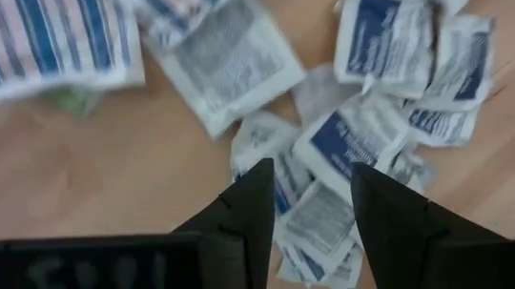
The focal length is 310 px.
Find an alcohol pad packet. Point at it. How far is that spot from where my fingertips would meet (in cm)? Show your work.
Where the fingertips would meet: pixel (317, 174), depth ≈ 11.0 cm
Alcohol pad packet: pixel (232, 68), depth ≈ 13.2 cm
Ahead = object depth − fingertip depth = 13.2 − 11.0 = 2.2 cm
Right of the fingertips ≈ -3.4 cm
Down from the fingertips ≈ -4.1 cm
Total distance = √(ahead² + right² + down²) = √(2.2² + (-3.4)² + (-4.1)²) = 5.8 cm
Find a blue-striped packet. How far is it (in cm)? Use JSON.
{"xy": [60, 37], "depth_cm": 10.9}
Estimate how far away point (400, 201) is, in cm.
7.5
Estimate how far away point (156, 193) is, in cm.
14.1
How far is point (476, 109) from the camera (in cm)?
17.6
